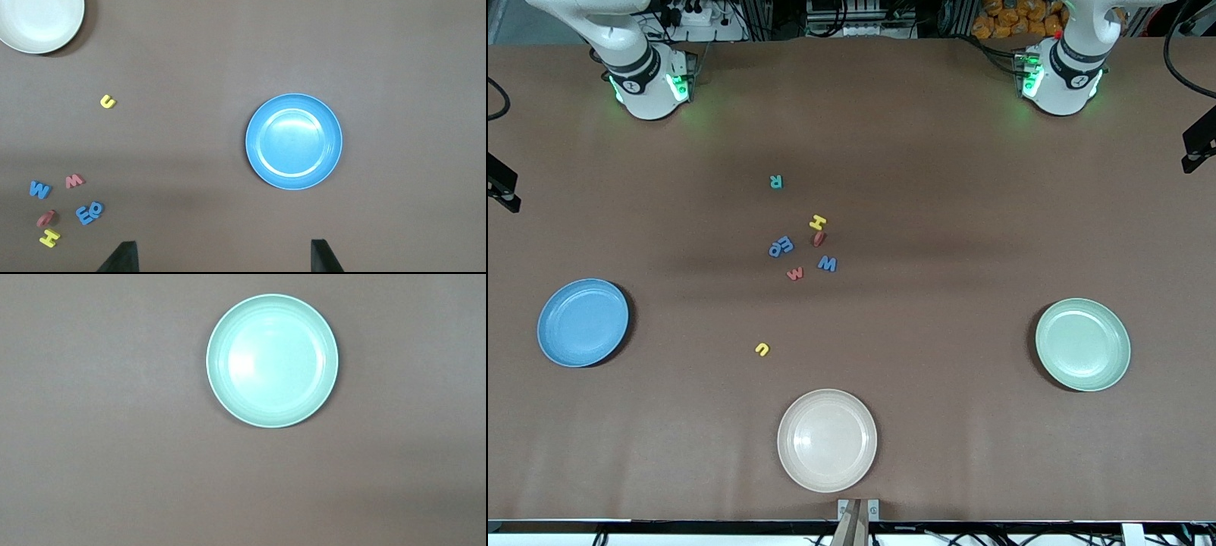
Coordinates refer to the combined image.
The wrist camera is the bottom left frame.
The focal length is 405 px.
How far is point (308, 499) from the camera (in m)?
0.663
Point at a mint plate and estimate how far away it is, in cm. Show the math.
Pixel: (273, 360)
Opposite edges: (272, 293), (272, 428)
Apparent size = 428 − 293 = 135 px
Real size ≈ 20.2 cm
Distance from the camera = focal length × real size ÷ apparent size = 405 × 20.2 ÷ 135 = 60.6 cm
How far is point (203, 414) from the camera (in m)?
0.650
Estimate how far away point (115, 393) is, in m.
0.650
